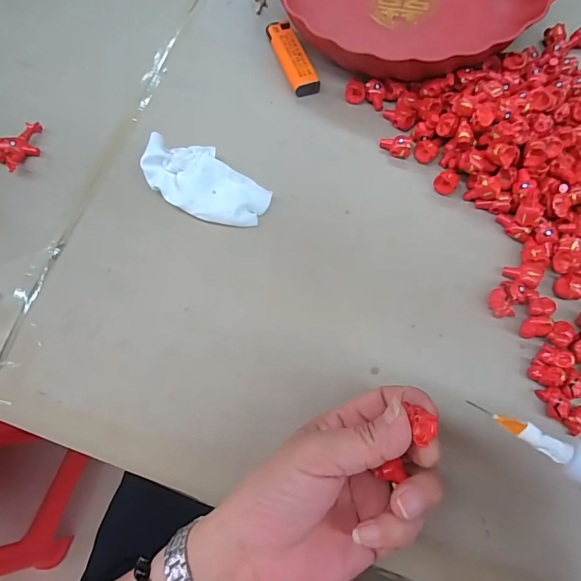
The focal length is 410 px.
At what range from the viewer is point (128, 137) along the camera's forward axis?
350 mm

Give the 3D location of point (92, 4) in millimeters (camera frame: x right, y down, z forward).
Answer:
(-195, -282, 405)

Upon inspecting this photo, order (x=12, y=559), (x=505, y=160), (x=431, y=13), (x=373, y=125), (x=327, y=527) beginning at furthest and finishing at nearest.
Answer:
(x=12, y=559) > (x=431, y=13) > (x=373, y=125) > (x=505, y=160) > (x=327, y=527)

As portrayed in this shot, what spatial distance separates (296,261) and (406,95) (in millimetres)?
176

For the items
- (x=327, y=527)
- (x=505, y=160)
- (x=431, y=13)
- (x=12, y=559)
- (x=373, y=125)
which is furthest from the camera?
(x=12, y=559)

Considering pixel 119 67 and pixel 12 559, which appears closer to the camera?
pixel 119 67

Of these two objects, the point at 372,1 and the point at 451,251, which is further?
the point at 372,1

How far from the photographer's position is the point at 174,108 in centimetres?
35.2

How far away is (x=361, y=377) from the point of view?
284mm

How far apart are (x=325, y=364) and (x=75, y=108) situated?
31.7 centimetres

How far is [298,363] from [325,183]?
14.5 centimetres

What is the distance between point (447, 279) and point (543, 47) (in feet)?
0.82

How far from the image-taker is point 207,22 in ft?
1.28

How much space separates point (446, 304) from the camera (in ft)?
0.98

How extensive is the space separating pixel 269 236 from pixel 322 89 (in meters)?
0.15

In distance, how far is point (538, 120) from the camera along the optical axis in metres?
0.32

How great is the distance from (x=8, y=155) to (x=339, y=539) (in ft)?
1.23

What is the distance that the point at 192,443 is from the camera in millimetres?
278

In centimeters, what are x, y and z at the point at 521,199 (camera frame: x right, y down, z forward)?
(16.6, -6.5, 29.5)

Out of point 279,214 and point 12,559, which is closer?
point 279,214

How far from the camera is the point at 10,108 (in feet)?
1.19

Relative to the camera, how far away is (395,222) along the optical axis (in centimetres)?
31.7

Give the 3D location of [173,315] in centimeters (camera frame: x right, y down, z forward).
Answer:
(-8.5, 1.8, 29.7)
